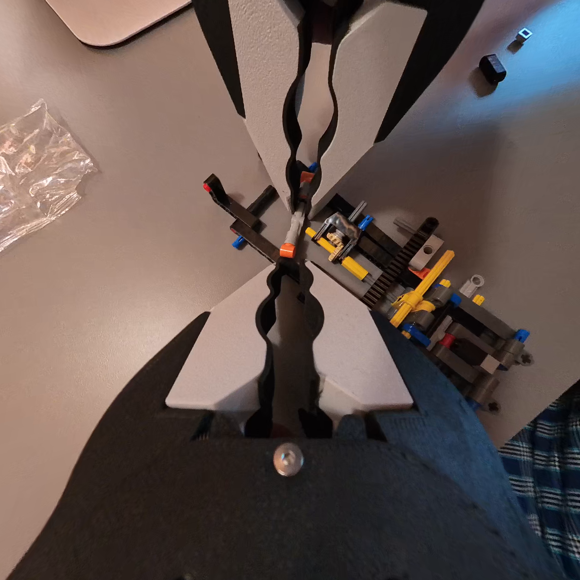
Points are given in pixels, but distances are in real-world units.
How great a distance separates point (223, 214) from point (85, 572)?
0.534 ft

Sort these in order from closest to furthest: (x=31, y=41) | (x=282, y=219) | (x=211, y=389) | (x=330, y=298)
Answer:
(x=211, y=389) → (x=330, y=298) → (x=282, y=219) → (x=31, y=41)

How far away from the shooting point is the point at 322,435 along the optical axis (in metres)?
0.137

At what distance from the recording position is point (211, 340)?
8.2 centimetres

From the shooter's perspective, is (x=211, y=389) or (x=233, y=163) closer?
(x=211, y=389)

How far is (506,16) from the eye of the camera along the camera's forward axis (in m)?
0.206

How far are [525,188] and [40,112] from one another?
1.180 ft

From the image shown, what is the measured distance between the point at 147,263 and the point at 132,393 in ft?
0.385

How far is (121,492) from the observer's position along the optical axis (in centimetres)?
4.5

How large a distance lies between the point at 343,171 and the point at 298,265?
59 millimetres

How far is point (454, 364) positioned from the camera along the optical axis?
134mm

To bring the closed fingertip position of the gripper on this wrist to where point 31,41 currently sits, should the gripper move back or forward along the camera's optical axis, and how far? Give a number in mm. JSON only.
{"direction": "forward", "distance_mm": 52}

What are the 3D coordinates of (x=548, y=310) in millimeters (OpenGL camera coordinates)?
(161, -13, -151)

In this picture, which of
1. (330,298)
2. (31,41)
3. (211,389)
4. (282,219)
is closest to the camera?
(211,389)

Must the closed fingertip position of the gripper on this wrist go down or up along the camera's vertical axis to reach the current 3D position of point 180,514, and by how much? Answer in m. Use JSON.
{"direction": "down", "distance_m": 0.054}

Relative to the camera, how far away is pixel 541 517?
0.496 ft

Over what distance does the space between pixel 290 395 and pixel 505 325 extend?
130mm

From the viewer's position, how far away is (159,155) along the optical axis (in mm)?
179

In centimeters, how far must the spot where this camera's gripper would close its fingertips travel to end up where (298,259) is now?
1.2

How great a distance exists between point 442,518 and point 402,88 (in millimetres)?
124

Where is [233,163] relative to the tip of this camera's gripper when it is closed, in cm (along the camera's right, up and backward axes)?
(-4.1, 7.6, -2.5)

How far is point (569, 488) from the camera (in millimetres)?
142

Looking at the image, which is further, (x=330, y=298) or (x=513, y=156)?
(x=513, y=156)

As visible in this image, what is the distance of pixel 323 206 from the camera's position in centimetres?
15.3

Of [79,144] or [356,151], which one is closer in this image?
[356,151]

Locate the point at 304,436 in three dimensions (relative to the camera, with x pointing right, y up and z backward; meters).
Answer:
(0.008, -0.083, -0.138)

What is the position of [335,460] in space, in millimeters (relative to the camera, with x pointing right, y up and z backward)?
(9, -34, -49)
